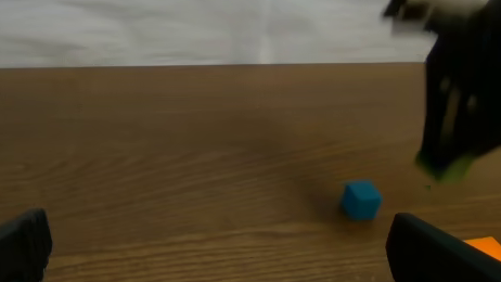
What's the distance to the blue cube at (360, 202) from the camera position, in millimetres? 338 millimetres.
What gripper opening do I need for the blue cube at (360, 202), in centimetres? 3.6 centimetres.
